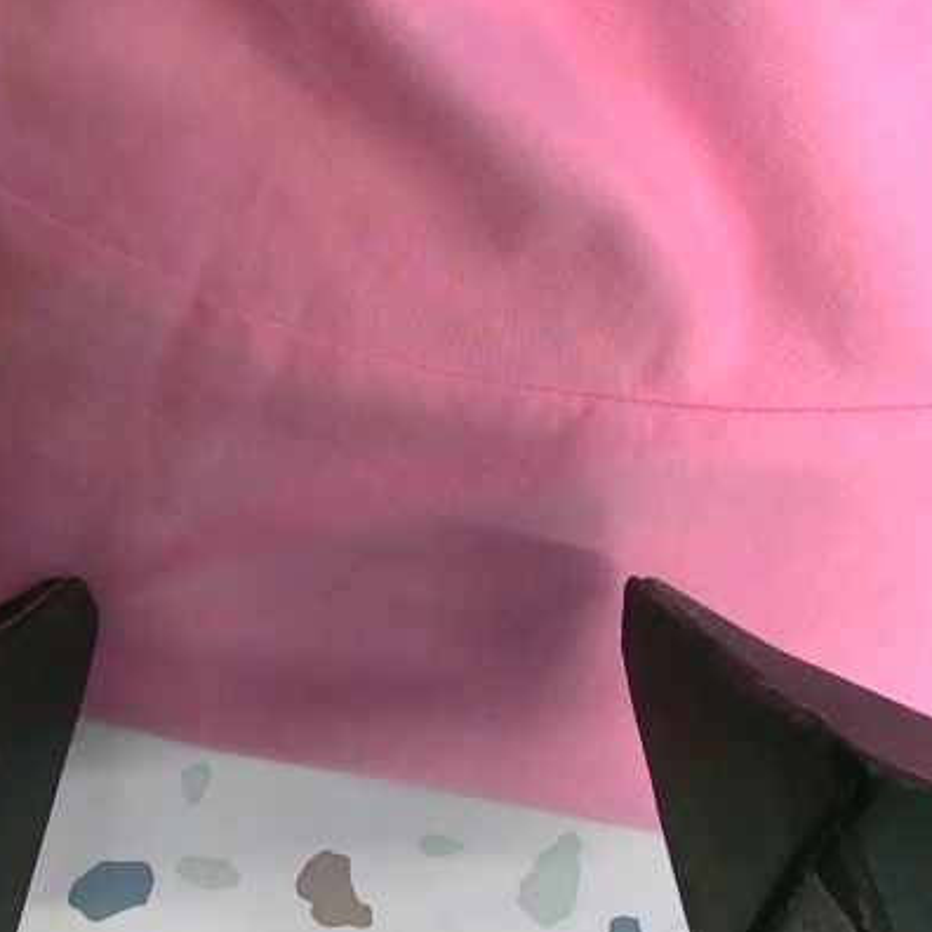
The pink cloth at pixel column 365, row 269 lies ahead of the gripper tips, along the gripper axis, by 3.7 centimeters.
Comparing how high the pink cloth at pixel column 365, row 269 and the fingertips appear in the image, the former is higher.
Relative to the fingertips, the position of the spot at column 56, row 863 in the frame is lower.
